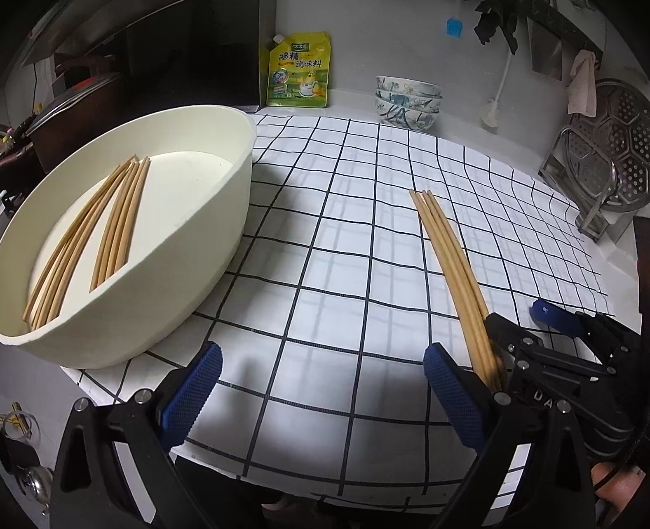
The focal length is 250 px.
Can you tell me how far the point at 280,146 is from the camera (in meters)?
0.306

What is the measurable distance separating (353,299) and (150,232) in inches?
6.54

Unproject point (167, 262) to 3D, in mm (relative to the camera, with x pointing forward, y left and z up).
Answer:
(94, 68, 1)

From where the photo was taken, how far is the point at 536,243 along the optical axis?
241 millimetres

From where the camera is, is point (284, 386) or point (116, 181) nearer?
point (284, 386)

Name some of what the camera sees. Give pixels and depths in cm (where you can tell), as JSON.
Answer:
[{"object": "cream oval tub", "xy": [191, 259], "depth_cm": 11.1}, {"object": "lidded pot", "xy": [71, 108]}]

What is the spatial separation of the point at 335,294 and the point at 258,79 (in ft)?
1.487

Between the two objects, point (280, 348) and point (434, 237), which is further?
point (434, 237)

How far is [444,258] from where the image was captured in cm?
19.8

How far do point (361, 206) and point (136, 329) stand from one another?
8.26 inches

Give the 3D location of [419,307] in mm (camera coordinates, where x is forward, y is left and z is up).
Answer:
(171, -68, -31)

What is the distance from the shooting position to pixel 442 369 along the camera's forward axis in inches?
3.54

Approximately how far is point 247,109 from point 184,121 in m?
0.248

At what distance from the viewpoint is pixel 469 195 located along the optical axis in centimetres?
28.0

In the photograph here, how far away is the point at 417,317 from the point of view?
165 millimetres

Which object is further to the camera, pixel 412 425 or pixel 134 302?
pixel 412 425

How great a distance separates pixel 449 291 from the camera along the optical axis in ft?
0.597

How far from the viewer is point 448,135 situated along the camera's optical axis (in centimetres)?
44.0
